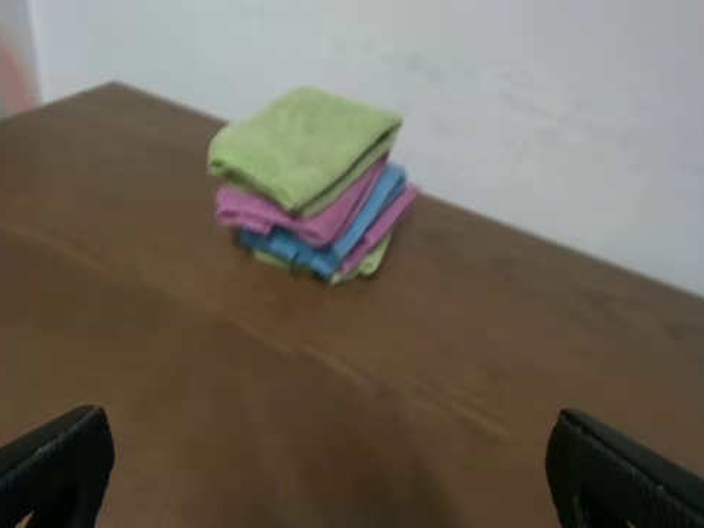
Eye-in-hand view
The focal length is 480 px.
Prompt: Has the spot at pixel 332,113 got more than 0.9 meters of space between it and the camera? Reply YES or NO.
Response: NO

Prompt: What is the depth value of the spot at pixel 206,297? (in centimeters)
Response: 40.5 centimeters

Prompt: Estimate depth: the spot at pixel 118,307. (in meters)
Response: 0.369 meters

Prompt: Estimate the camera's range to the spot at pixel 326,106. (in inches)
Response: 17.6 inches

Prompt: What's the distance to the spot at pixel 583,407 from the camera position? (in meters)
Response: 0.419 meters

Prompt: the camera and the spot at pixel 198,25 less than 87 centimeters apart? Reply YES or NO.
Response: YES

